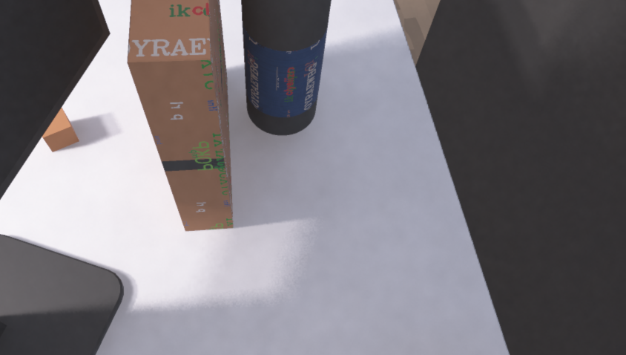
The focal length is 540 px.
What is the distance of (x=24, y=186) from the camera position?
0.612 metres

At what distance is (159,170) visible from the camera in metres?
0.634

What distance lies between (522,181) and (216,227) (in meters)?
0.739

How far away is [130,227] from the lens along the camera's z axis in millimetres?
599

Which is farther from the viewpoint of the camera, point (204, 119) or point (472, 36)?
point (472, 36)

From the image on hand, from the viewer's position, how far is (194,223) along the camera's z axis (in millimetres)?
584

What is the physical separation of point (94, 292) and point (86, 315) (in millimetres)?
24

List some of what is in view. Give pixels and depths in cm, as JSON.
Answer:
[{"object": "box", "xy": [185, 102], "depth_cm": 39.3}, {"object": "block", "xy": [60, 133], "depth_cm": 61.6}]

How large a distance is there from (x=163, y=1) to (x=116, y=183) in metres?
0.305

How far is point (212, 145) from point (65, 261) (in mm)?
239

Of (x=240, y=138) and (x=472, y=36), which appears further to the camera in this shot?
(x=472, y=36)

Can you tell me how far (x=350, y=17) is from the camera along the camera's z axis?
30.31 inches

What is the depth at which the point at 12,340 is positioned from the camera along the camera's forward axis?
52.6 centimetres

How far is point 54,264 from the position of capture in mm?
564

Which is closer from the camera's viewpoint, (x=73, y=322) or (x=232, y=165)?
(x=73, y=322)

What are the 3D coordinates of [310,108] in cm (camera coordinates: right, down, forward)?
(-0.3, -8.2, 64.7)

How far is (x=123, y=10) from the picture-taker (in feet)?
2.438

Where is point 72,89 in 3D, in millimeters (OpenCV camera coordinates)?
(-221, -81, 499)
